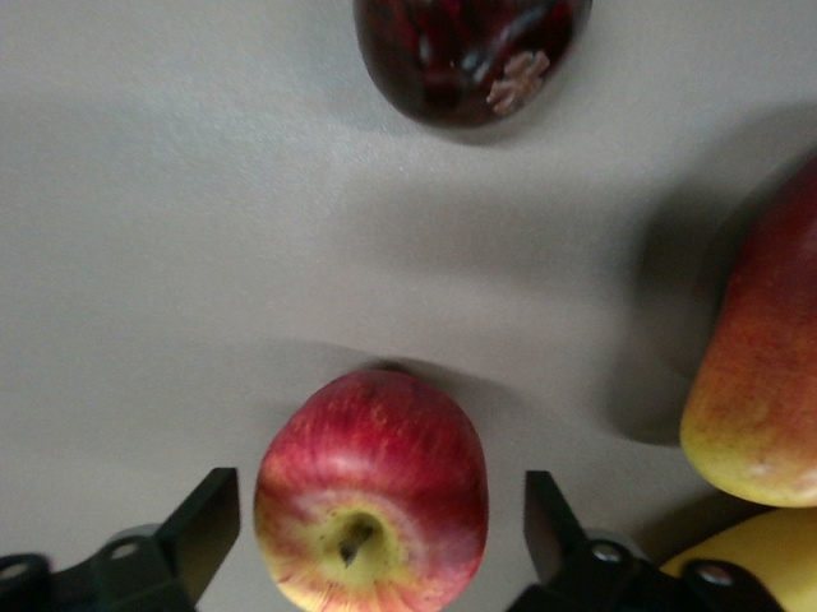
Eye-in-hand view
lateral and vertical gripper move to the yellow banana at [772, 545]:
Right 5.2 inches, then down 0.6 inches
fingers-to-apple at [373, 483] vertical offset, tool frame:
Up 0.8 inches
